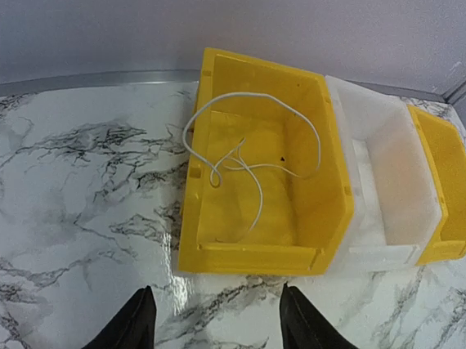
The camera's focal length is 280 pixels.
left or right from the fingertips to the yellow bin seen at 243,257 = Right.
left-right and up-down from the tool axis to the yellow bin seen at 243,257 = Right: 0.019 m / down: 0.055 m.
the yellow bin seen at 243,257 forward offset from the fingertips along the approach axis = 0.079 m.
